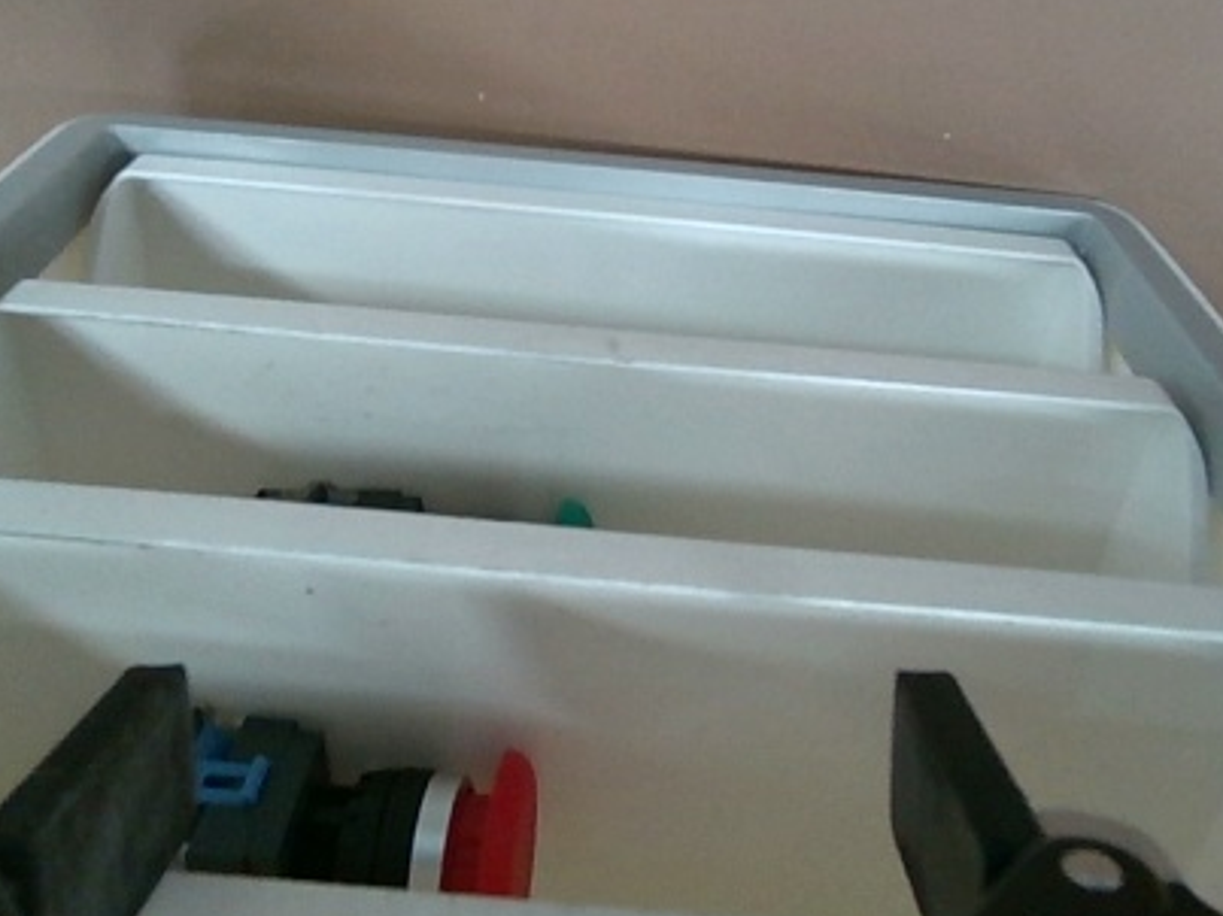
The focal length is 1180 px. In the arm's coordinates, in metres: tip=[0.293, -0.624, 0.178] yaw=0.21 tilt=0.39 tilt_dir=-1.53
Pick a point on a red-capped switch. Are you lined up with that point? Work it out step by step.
Red-capped switch: at (399, 820)
Spot straight below the gripper: (545, 736)
Gap right in the image: about -0.029 m
Gap up in the image: about -0.038 m
Image right, in the arm's axes = (cos(yaw), sin(yaw)) = (cos(0.21), sin(0.21)) = (0.978, 0.208)
Image up, in the arm's axes = (-sin(yaw), cos(yaw)) = (-0.208, 0.978)
Move = gap right * image right + gap up * image up = -0.029 * (0.978, 0.208) + (-0.038) * (-0.208, 0.978) = (-0.020, -0.043) m
Target = tip + move = (0.293, -0.624) + (-0.020, -0.043) = (0.273, -0.667) m
Distance to move = sqrt((-0.020)^2 + (-0.043)^2) = 0.047 m
Lined up (within 0.02 m)? 0.047 >= 0.02, so no
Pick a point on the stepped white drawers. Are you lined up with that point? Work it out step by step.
Stepped white drawers: at (550, 614)
Spot straight below the gripper: (545, 736)
Gap right in the image: about -0.002 m
Gap up in the image: about -0.001 m
Image right, in the arm's axes = (cos(yaw), sin(yaw)) = (cos(0.21), sin(0.21)) = (0.978, 0.208)
Image up, in the arm's axes = (-sin(yaw), cos(yaw)) = (-0.208, 0.978)
Move = gap right * image right + gap up * image up = -0.002 * (0.978, 0.208) + (-0.001) * (-0.208, 0.978) = (-0.002, -0.001) m
Target = tip + move = (0.293, -0.624) + (-0.002, -0.001) = (0.291, -0.625) m
Distance to move = sqrt((-0.002)^2 + (-0.001)^2) = 0.002 m
Lined up (within 0.02 m)? 0.002 < 0.02, so yes
